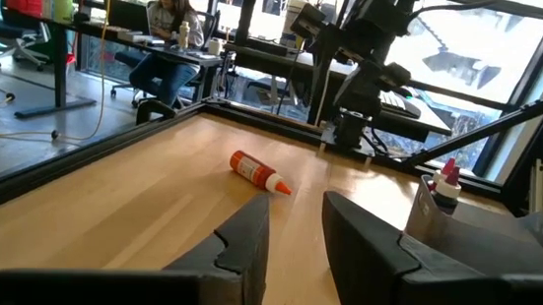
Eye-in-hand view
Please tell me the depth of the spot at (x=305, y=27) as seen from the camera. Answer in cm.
about 44.6 cm
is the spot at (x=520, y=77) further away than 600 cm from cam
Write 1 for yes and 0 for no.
0
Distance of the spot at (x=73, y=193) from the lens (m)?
about 0.360 m
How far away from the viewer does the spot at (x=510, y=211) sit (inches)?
about 26.4 in
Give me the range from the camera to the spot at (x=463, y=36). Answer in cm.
about 257.2 cm
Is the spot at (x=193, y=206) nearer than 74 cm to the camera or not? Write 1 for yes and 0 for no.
1
